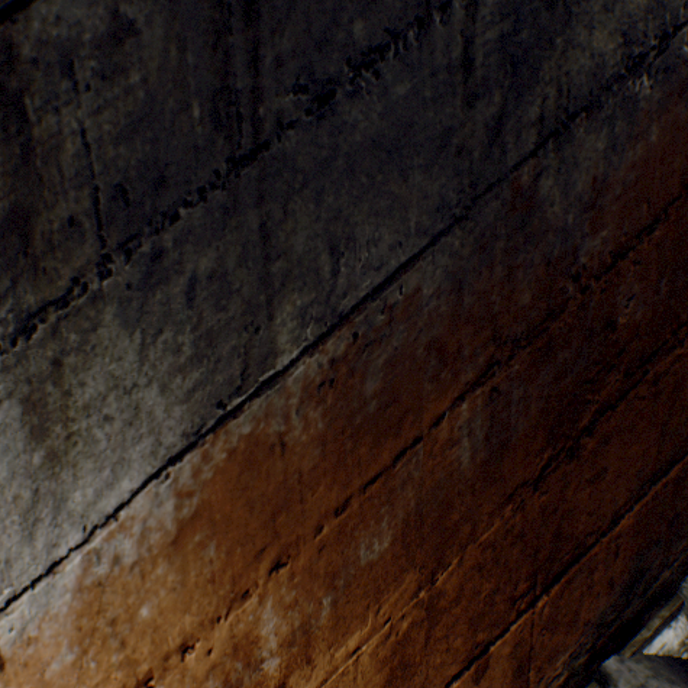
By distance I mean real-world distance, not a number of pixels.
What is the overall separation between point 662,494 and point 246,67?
123 centimetres

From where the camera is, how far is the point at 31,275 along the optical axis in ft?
2.02

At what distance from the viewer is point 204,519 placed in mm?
770

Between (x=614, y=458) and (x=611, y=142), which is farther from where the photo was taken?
(x=614, y=458)

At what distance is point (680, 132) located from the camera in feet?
2.76

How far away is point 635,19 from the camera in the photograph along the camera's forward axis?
0.76 meters

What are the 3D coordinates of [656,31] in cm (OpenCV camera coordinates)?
(55, -55, 77)

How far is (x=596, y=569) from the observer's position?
1.08m

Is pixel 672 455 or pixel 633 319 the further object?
pixel 672 455

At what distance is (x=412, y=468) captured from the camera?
2.82ft

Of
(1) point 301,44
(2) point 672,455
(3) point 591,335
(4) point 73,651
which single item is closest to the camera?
(1) point 301,44

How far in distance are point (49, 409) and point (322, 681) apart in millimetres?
723

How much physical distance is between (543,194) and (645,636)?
3.74 feet

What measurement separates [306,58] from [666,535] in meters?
1.30

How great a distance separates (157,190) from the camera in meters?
0.63

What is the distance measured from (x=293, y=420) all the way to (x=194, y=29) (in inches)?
22.4

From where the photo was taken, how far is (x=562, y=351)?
890 millimetres

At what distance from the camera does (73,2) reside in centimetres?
54

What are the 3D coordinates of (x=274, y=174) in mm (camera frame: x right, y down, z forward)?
(-99, -245, 663)

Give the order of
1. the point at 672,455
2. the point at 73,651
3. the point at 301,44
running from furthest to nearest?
the point at 672,455
the point at 73,651
the point at 301,44

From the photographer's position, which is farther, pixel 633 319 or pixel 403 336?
pixel 633 319

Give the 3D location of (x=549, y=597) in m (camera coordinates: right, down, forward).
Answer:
(0.47, 0.57, 1.05)

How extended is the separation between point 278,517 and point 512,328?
53 centimetres
